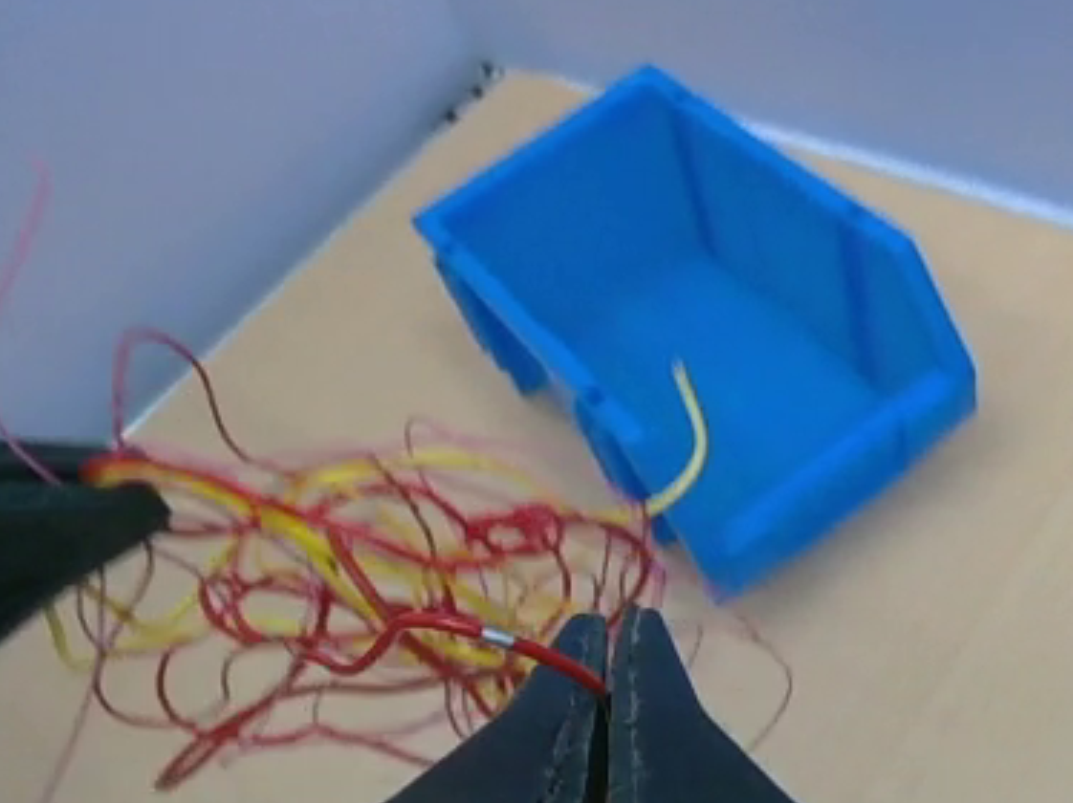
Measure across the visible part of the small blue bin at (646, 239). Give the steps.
Physical size ~ 15.3 cm
Edges: (573, 416), (838, 192)
Size in the image = sqrt((838 - 573)**2 + (416 - 192)**2) = 347 px
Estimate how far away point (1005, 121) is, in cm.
58.4
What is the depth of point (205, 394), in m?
0.69
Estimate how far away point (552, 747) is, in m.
0.10
